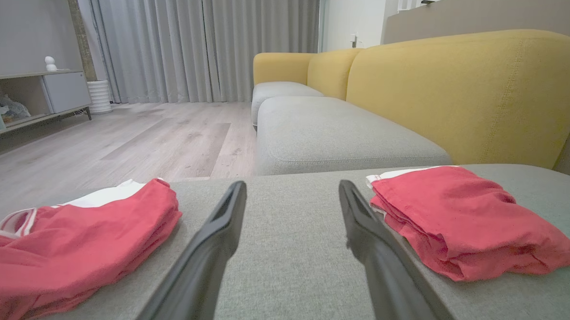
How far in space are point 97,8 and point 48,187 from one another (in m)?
2.992

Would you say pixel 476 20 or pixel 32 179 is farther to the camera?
pixel 32 179

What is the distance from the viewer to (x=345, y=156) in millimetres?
634

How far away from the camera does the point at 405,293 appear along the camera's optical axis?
0.058 m

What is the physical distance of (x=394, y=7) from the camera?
64.67 inches

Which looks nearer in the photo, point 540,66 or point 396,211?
point 396,211

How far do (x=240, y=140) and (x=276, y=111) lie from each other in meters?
0.807

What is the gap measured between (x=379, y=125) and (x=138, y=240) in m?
0.800

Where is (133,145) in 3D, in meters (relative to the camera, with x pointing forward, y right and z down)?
(1.732, -1.099, -0.109)

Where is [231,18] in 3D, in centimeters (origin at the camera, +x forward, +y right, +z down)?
(321.3, -71.8, -189.9)

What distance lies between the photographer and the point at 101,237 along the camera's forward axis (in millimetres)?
249

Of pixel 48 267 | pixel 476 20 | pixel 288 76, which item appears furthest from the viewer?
pixel 288 76

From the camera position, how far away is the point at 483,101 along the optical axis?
626mm

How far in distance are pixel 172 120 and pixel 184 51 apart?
139.3cm

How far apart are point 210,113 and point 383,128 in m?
2.318

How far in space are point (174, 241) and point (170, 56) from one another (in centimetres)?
365.5

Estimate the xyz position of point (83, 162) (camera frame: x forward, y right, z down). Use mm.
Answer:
(1427, -1226, 17)

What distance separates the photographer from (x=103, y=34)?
3.069 meters

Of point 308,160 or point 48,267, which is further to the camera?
point 308,160

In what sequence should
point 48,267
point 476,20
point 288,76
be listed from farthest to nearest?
point 288,76 > point 476,20 > point 48,267

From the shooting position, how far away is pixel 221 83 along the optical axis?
11.413 feet

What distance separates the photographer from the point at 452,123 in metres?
0.726

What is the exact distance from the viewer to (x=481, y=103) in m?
0.630
